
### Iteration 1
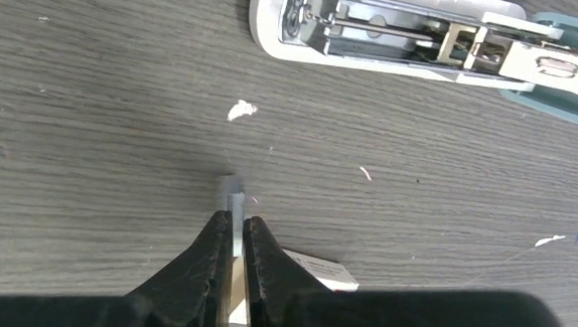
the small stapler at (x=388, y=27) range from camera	5 in
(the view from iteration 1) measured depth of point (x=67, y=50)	4 in
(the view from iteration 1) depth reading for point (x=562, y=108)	6 in

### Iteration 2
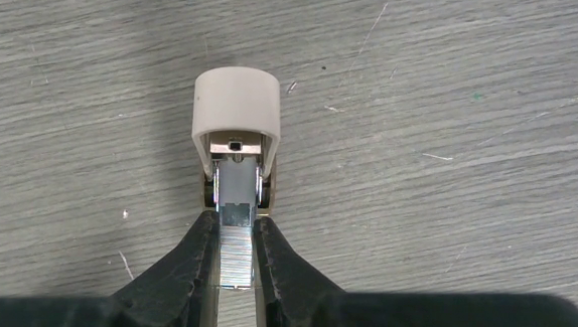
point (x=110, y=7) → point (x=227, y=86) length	3 in
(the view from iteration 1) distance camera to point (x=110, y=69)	5 in

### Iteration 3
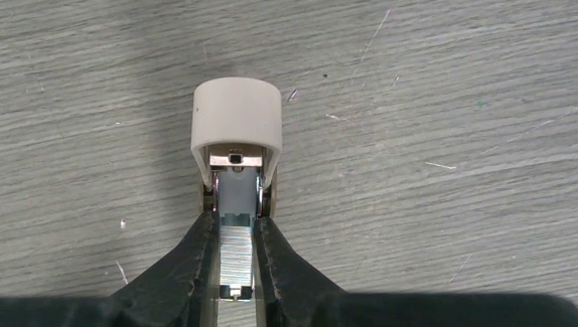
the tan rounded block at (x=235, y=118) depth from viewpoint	4 in
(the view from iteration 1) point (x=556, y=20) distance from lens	6 in
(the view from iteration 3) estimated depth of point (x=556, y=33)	7 in
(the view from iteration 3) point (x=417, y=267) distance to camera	8 in
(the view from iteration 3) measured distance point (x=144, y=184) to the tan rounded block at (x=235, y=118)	3 in
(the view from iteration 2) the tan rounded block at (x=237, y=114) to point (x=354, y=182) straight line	4 in
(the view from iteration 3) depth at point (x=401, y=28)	6 in
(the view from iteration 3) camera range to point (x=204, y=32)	6 in
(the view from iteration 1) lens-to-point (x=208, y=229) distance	5 in
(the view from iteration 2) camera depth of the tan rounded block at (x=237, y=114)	4 in
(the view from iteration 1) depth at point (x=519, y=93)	6 in
